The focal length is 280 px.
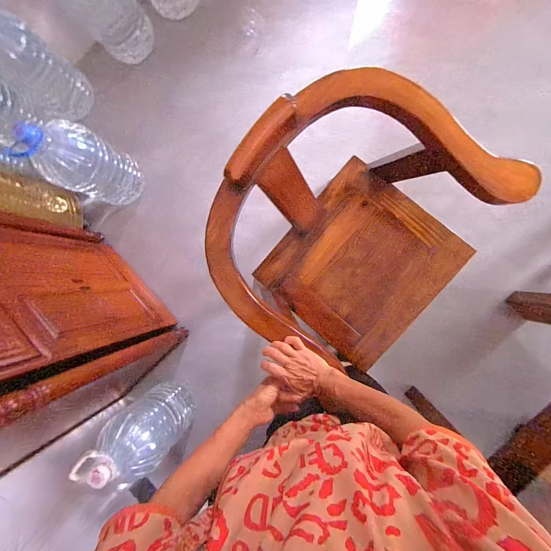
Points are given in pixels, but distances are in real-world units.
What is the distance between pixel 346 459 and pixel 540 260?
1413 millimetres

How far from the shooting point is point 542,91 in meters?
1.167

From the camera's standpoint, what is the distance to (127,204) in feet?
4.293

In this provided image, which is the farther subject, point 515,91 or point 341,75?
point 515,91

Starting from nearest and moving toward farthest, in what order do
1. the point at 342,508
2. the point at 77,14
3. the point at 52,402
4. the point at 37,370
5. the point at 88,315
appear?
the point at 342,508 < the point at 37,370 < the point at 88,315 < the point at 52,402 < the point at 77,14

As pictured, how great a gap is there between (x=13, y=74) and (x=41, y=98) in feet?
0.346

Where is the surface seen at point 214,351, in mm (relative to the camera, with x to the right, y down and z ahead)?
(-292, 363, 1338)

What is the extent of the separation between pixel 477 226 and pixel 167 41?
1.687 metres

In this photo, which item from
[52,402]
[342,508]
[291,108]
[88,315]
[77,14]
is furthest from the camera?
[77,14]

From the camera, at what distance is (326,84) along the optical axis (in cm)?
49.1

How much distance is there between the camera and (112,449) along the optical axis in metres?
0.893

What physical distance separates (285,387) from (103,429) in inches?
31.06

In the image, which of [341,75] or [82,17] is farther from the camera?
[82,17]

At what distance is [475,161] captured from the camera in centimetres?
53.4

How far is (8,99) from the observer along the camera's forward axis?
1.125m

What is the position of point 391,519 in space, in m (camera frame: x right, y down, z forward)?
(0.088, 0.185, 0.213)

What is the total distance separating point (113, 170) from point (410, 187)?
1.336m

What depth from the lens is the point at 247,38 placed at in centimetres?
136.7

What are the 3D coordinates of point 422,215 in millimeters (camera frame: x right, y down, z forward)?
(428, -174, 815)

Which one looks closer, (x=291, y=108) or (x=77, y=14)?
(x=291, y=108)

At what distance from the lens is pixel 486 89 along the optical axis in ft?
4.263

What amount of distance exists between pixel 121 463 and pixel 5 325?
58.1cm

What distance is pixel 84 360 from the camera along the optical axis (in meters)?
0.768
